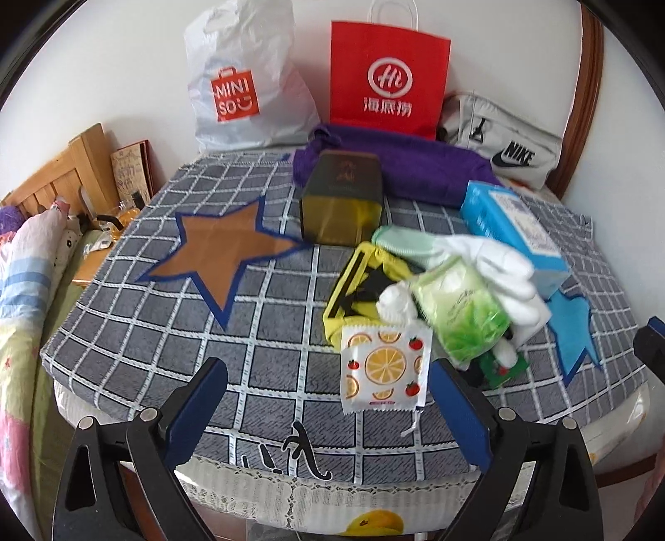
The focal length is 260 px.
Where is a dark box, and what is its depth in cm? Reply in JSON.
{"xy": [343, 196], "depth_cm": 22.3}
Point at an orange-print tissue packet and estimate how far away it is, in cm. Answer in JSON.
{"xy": [385, 368], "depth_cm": 16.4}
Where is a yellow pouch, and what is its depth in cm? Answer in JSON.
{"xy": [362, 287], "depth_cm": 20.8}
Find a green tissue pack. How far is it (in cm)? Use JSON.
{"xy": [461, 312], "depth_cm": 17.2}
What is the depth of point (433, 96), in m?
0.36
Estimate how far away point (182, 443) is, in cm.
6.2
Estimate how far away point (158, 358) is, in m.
0.18
